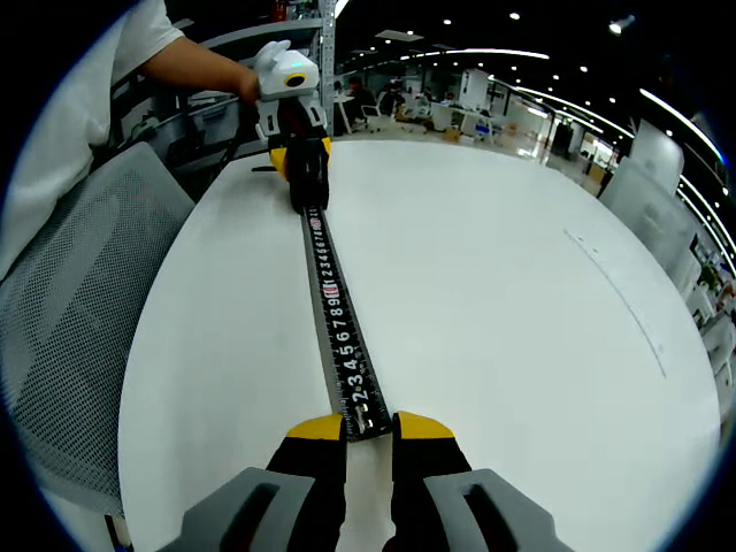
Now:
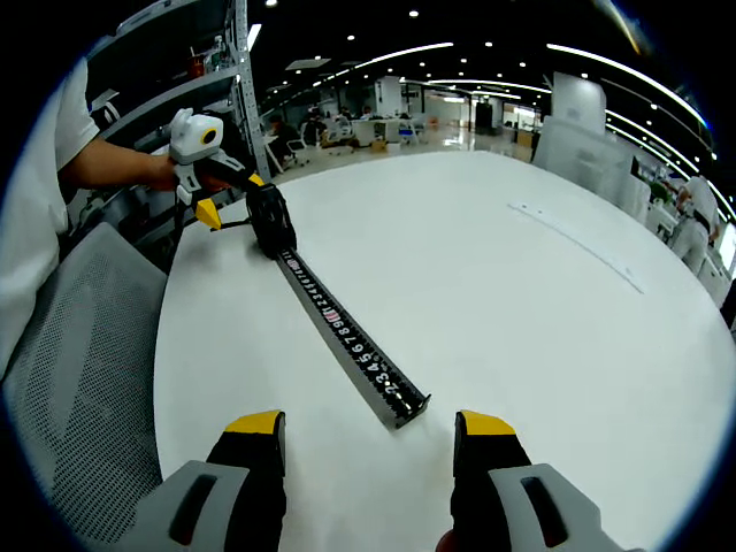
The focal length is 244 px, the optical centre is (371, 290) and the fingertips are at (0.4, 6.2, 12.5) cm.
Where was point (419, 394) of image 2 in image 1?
[386, 415]
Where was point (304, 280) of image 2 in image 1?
[319, 243]
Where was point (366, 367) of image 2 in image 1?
[342, 362]
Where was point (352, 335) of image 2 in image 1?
[343, 319]
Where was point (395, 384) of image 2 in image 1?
[365, 393]
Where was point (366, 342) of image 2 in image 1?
[354, 332]
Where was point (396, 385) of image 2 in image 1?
[366, 395]
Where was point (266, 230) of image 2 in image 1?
[299, 180]
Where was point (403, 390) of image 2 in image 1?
[371, 403]
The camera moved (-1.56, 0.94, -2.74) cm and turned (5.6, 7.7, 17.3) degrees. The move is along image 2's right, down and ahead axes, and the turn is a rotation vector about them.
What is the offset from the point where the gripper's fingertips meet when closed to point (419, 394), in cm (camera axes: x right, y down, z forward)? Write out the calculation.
Match in image 1: (386, 415)
Lens distortion: small
Without the rotation = (386, 415) rotated by (-5.6, -7.7, -17.3) degrees = (395, 439)
Shift in y = 439 - 394 = 45 px
Pixels from centre = 439 - 290 = 149 px
Depth = (focal length × move down - pixels from centre × move ahead) / shift = (244 × 0.94 - 149 × (-2.74)) / 45 = (229.36 - (-408.26)) / 45 = 637.62 / 45 = 14.2 cm
Right of the camera ≈ 3.0 cm
Down from the camera ≈ 6.6 cm
Offset = (right, down, depth) - fingertips = (3.0, 6.6, 14.2) - (0.4, 6.2, 12.5) = (2.6, 0.4, 1.7) cm
Between the fingers? no
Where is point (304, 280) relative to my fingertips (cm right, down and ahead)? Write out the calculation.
Match in image 1: (319, 243)
Lens distortion: small
Without the rotation = (319, 243) rotated by (-5.6, -7.7, -17.3) degrees = (276, 289)
Shift in x = 276 - 304 = -28 px
Pixels from centre = 276 - 371 = -95 px
Depth = (focal length × move right - pixels from centre × move ahead) / shift = (244 × (-1.56) - (-95) × (-2.74)) / (-28) = (-380.64 - 260.3) / (-28) = -640.94 / (-28) = 22.9 cm
Right of the camera ≈ -6.5 cm
Down from the camera ≈ -1.0 cm
Offset = (right, down, depth) - fingertips = (-6.5, -1.0, 22.9) - (0.4, 6.2, 12.5) = (-6.9, -7.2, 10.4) cm
Between the fingers? no
